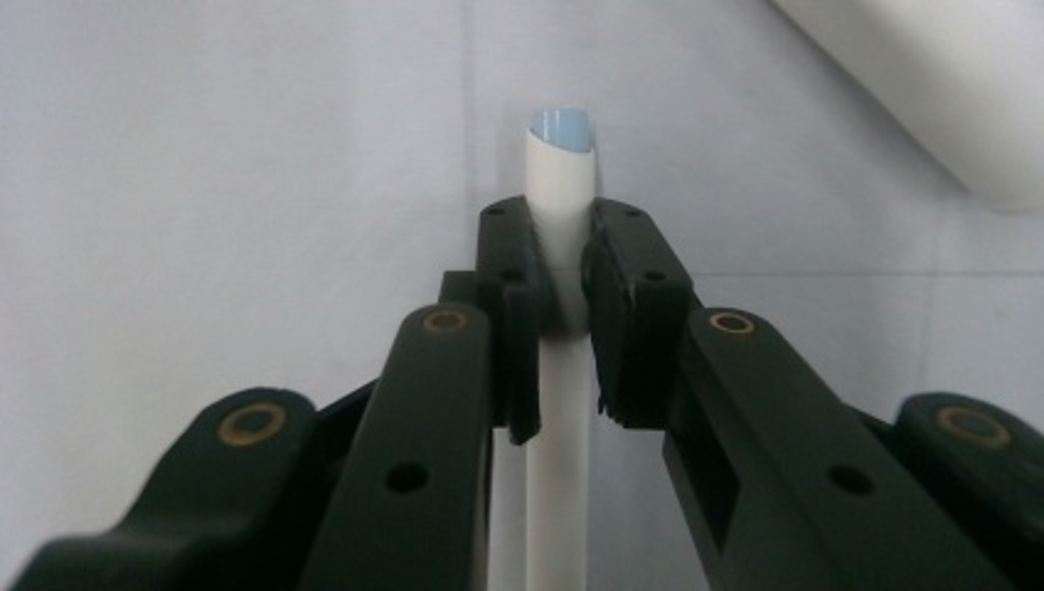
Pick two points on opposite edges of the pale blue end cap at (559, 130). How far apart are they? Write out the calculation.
Physical size ≈ 1.1 cm
Opposite edges: (530, 130), (589, 130)
Apparent size = 589 - 530 = 59 px
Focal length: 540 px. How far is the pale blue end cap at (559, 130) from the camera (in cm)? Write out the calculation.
Depth = focal length × physical size / apparent size = 540 × 1.1 / 59 = 10.1 cm
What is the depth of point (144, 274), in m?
0.115
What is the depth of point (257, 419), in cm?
6.4
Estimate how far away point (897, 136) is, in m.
0.103
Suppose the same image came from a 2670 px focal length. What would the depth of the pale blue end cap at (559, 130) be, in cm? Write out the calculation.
Depth = focal length × physical size / apparent size = 2670 × 1.1 / 59 = 49.8 cm
